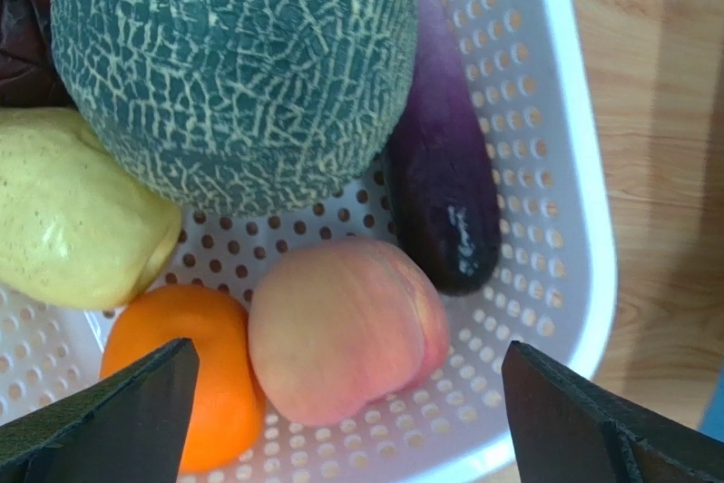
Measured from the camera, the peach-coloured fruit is 8 inches away.
